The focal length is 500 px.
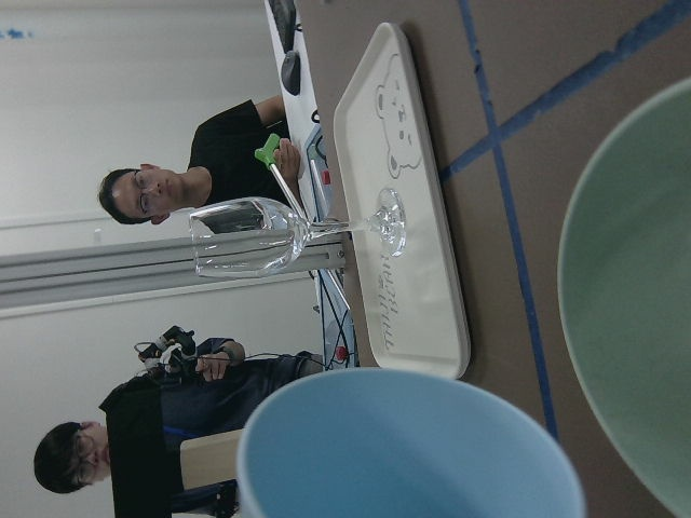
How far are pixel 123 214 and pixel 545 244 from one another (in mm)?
1576

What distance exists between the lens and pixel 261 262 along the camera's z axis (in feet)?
1.513

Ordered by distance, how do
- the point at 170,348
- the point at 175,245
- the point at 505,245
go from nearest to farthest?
1. the point at 505,245
2. the point at 175,245
3. the point at 170,348

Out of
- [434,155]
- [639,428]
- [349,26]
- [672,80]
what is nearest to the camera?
[639,428]

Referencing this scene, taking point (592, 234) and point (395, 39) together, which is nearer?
point (592, 234)

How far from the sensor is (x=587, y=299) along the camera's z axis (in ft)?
0.651

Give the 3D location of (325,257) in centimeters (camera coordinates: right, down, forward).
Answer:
(-2.8, -0.6, 68.2)

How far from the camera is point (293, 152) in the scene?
1356 mm

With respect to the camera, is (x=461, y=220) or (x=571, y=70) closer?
(x=571, y=70)

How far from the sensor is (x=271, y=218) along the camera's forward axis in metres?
0.455

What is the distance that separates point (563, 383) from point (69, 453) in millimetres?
1564

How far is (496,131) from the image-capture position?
1.070 feet

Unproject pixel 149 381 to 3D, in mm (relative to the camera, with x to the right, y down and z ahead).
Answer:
(-472, 287, 1206)

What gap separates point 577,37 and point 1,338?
2626 millimetres

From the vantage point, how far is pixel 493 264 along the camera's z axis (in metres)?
0.350

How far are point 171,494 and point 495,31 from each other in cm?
119.5

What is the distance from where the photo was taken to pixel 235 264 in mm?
456

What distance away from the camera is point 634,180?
0.586 feet

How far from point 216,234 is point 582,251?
0.325 metres

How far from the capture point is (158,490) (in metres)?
1.151

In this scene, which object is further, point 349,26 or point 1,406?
point 1,406

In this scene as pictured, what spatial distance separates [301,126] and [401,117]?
881mm

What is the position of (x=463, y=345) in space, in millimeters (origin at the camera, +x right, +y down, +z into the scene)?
(91, 65, 388)
